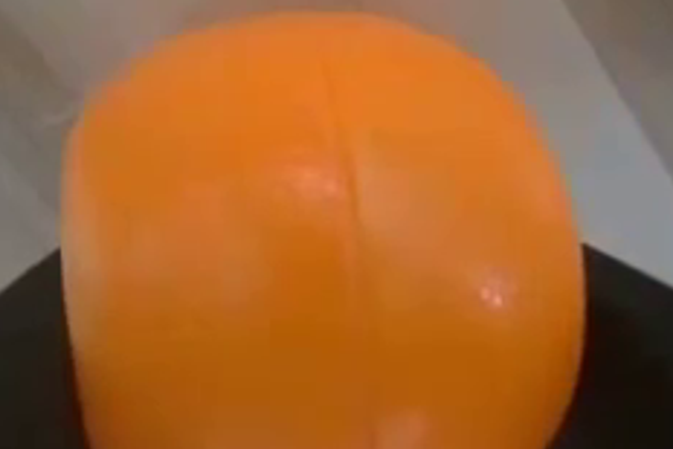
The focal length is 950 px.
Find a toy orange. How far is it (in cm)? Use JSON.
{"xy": [323, 262], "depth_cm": 7.2}
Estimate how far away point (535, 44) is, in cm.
11.3
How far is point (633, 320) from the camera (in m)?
0.079
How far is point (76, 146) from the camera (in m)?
0.085
